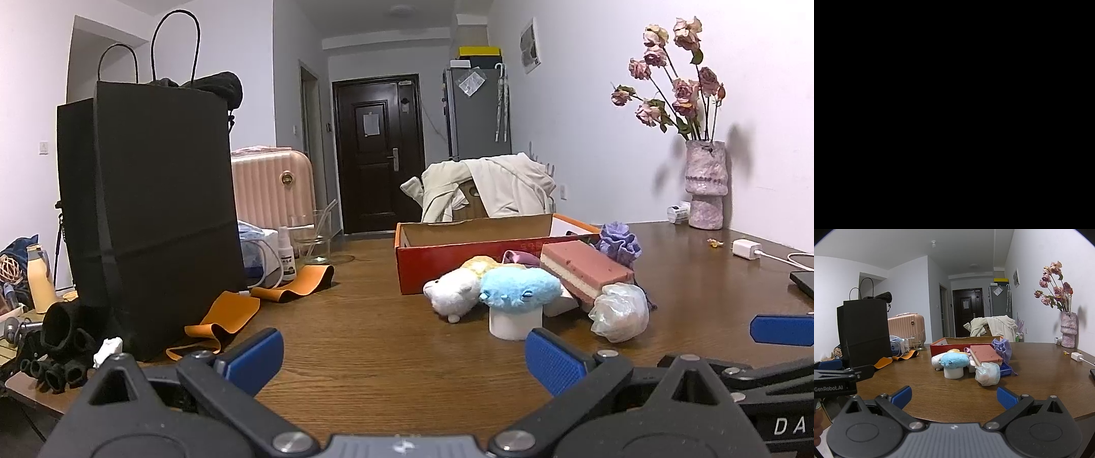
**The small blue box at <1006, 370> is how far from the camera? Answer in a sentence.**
The distance from the camera to the small blue box at <1006, 370> comes out to 0.36 m.

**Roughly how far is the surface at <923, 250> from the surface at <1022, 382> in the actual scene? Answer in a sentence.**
The surface at <1022, 382> lies at a distance from the surface at <923, 250> of about 3.33 m.

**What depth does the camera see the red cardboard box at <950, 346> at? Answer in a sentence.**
The camera sees the red cardboard box at <950, 346> at a depth of 0.54 m.

